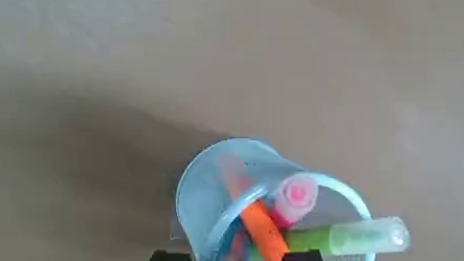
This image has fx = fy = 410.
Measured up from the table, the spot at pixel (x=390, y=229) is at 4.7 in.
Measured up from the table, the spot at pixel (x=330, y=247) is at 3.7 in.
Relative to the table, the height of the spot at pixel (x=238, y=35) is 0.0 in.
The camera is 9.7 in above the table.
